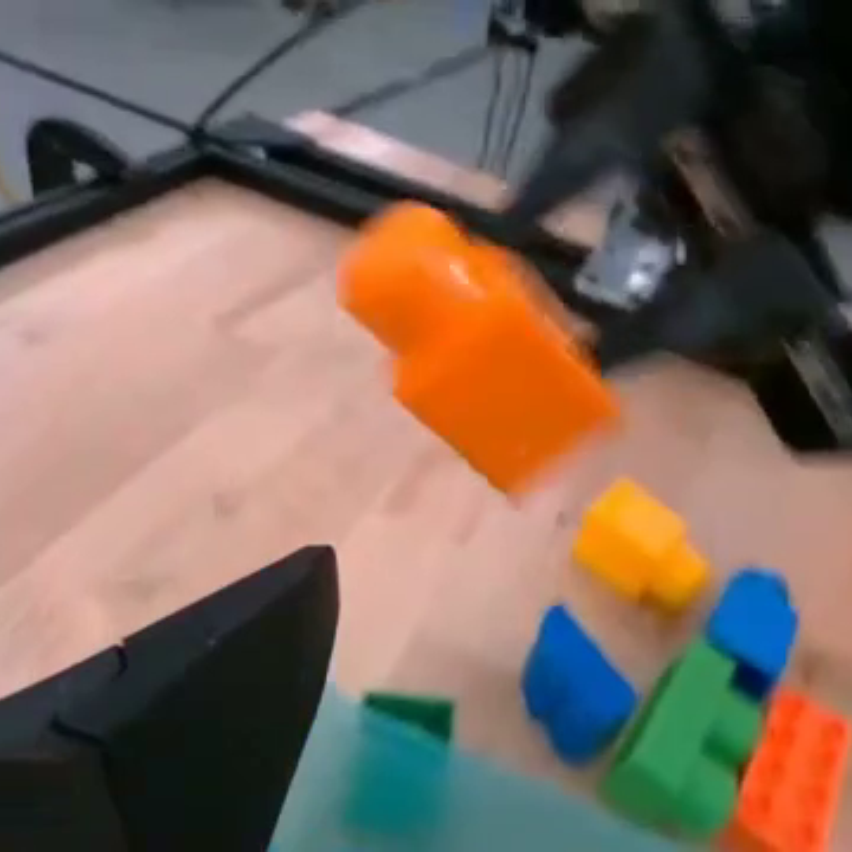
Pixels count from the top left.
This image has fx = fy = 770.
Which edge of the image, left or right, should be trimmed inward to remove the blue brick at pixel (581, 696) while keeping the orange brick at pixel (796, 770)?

left

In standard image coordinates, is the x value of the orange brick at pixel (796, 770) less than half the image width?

no

